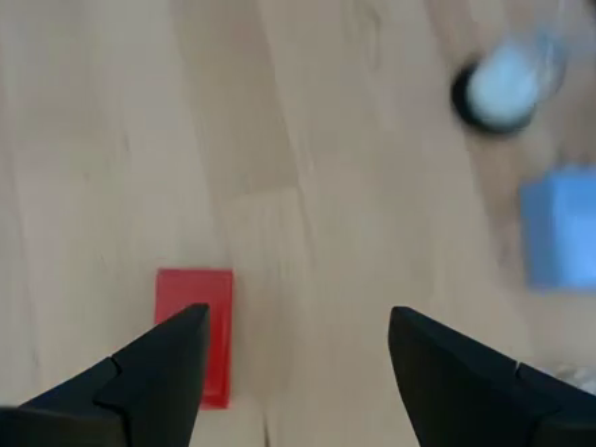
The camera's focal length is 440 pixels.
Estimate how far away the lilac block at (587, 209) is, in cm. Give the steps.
Actual size ≈ 6.1 cm
Edge pixels: (587, 165), (587, 291)
Size in pixels = 291 − 165 = 126 px
Depth = focal length × actual size ÷ size in pixels = 440 × 6.1 ÷ 126 = 21.3 cm
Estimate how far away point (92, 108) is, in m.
0.23
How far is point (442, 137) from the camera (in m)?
0.23
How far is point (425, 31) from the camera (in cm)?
24.6
